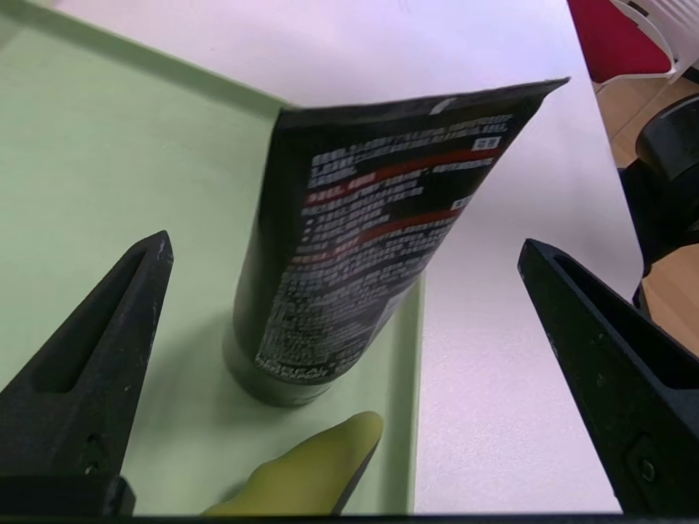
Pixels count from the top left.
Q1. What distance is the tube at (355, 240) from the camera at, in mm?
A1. It's about 108 mm away.

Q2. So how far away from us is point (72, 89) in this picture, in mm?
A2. Close to 217 mm.

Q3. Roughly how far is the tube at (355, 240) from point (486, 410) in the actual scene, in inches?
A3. Close to 5.3 in.

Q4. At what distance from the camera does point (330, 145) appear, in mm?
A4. Estimated at 83 mm.

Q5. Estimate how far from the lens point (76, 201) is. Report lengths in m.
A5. 0.186 m.

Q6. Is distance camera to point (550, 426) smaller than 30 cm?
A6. yep

